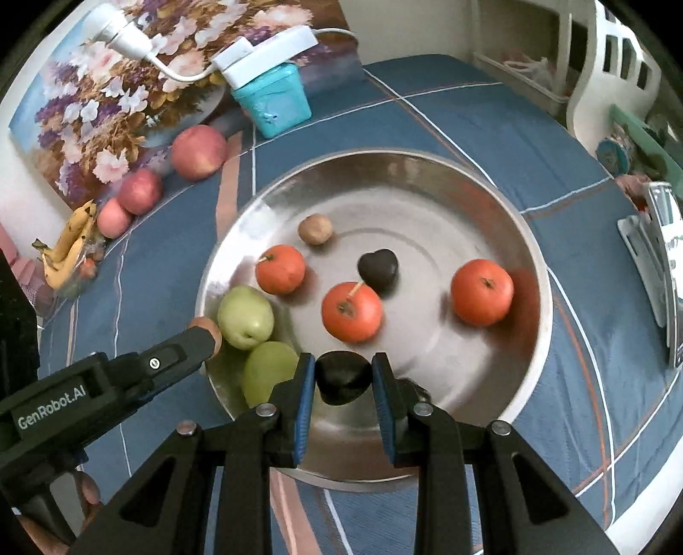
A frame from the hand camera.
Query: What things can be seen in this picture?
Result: A round metal pan, assorted fruits, bananas, a blue cloth, a floral picture, a power adapter, a white chair and a gripper
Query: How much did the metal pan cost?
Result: The photo doesn't show what the pan cost, so I can't tell.
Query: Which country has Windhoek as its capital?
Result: Namibia
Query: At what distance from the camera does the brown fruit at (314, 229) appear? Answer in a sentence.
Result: From the lens, the brown fruit at (314, 229) is about 18.8 cm away.
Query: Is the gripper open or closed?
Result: Partly open, around a dark object
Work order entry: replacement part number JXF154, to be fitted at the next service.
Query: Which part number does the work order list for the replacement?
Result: The work order lists part number JXF154.
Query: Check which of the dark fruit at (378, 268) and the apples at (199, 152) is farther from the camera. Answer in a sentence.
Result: Of the two, the dark fruit at (378, 268) and the apples at (199, 152), the farther is the apples.
